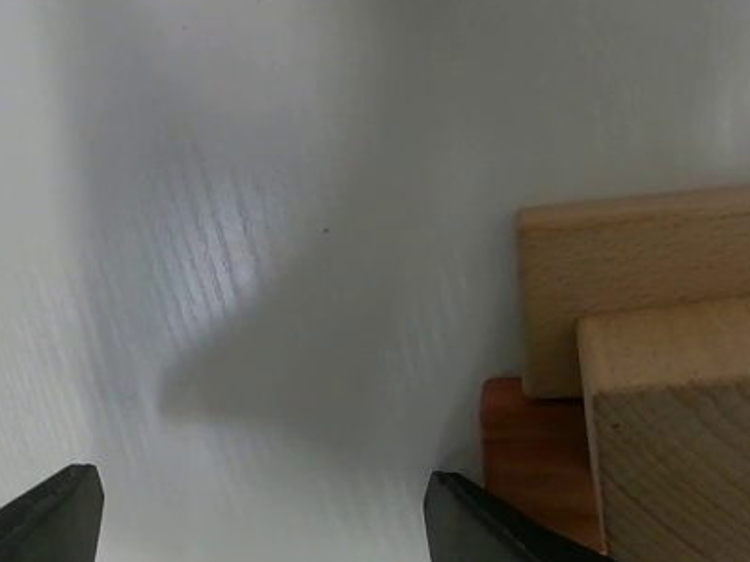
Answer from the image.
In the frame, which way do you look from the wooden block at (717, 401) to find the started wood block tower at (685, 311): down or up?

up

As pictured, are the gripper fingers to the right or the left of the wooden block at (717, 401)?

left

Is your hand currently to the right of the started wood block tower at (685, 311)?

no

